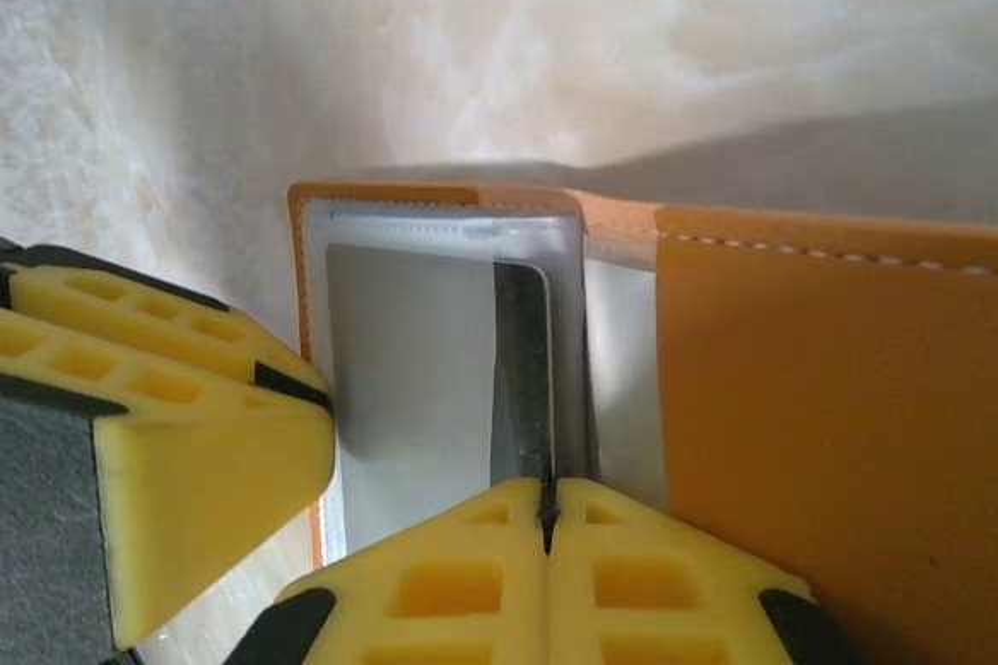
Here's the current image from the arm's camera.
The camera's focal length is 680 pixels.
Aligning with the dark grey card. Lateral correction? Vertical correction, in centimeters? Format: JSON Positive means right and up.
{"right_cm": -0.4, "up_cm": 1.9}

Give the depth of the dark grey card relative to the camera. Use centimeters. Format: JSON
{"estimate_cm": 9.5}

